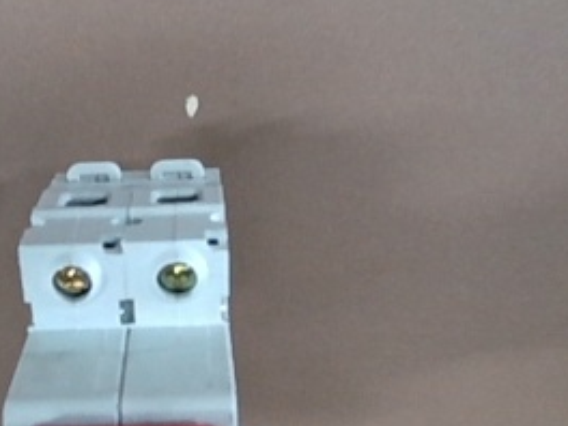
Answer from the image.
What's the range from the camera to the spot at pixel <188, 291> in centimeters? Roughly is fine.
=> Close to 15cm.
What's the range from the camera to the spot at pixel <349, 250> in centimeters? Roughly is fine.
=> Maybe 22cm.
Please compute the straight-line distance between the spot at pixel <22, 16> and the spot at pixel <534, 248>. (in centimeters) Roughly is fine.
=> roughly 14cm
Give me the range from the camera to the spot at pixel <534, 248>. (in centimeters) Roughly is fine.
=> The camera is 22cm from the spot at pixel <534, 248>.
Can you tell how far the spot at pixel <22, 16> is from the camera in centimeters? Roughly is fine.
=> I'd say 19cm.
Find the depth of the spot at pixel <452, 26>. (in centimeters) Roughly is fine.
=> I'd estimate 20cm.
